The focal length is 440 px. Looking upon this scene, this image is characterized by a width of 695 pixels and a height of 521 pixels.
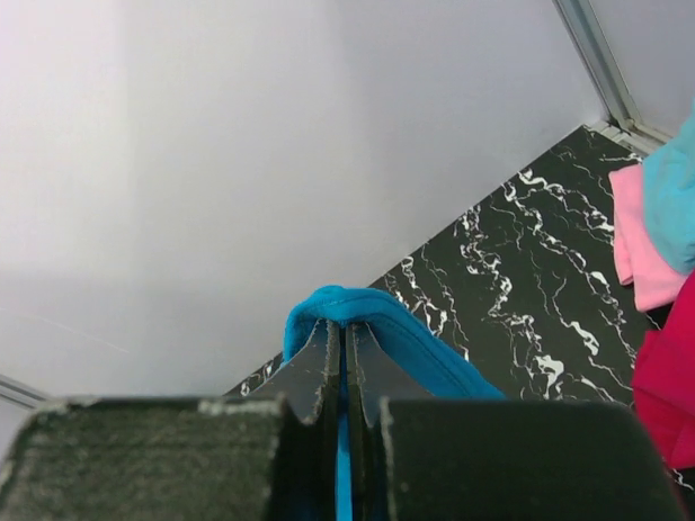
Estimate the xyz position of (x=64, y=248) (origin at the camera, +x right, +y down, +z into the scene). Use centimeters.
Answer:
(-47.1, -2.1, 72.9)

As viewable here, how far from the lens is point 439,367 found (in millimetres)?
145

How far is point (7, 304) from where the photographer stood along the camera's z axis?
2.550 ft

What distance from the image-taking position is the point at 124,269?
2.526ft

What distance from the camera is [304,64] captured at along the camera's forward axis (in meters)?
0.619

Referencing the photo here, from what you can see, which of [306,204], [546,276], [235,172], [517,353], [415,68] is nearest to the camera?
[517,353]

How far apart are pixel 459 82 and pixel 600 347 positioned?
1.384 feet

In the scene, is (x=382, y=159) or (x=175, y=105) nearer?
(x=175, y=105)

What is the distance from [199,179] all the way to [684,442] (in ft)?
2.218

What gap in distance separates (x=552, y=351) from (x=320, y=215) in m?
0.421

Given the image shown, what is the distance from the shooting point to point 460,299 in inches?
26.91

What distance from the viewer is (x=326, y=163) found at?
71.0 cm

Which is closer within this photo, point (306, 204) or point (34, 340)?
point (306, 204)

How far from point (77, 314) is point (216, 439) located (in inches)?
36.48

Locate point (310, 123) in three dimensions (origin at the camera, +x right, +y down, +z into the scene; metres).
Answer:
(-0.056, -0.207, 0.668)

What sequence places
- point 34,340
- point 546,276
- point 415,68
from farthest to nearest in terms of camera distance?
point 34,340, point 415,68, point 546,276

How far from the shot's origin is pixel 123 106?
615mm

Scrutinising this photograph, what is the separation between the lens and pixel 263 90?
0.631 m

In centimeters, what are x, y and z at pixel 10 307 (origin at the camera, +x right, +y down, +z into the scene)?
(-60.5, 8.5, 78.3)

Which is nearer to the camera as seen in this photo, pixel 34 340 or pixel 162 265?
pixel 162 265

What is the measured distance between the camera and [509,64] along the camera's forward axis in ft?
2.162

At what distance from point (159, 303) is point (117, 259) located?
11.5 centimetres

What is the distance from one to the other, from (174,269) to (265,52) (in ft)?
1.322
